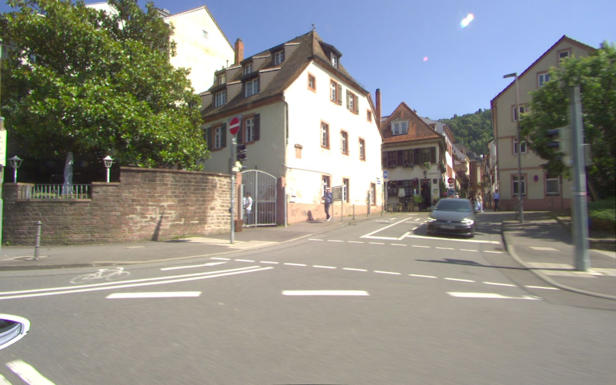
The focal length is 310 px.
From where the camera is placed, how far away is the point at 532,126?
15031mm

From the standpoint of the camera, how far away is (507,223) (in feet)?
52.6

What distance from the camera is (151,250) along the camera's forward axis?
9043mm

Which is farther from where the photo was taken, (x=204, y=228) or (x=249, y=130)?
(x=249, y=130)

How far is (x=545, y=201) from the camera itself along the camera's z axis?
87.6ft

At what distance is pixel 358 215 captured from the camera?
73.9 feet

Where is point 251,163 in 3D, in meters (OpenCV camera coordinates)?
(-3.27, -1.92, 17.93)

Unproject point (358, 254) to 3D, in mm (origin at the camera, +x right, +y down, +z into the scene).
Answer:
(1400, 1491, 8733)

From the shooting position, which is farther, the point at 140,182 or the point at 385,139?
the point at 385,139

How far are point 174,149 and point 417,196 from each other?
76.2 ft

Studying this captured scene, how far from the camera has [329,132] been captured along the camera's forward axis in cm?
1991

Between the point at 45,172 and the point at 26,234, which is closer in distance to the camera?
the point at 26,234

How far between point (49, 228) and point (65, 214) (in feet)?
2.07

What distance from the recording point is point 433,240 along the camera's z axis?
1152 cm

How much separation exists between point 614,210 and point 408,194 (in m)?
20.9

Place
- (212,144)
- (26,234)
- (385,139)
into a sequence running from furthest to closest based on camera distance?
(385,139), (212,144), (26,234)

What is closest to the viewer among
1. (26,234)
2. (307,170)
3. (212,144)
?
(26,234)

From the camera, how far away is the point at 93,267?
709 cm

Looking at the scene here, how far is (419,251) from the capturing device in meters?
9.43

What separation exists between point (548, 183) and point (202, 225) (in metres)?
28.8

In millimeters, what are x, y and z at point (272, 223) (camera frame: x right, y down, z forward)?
(-1873, 1245, 16549)

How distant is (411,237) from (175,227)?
8.86m

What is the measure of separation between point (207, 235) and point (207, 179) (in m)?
2.12
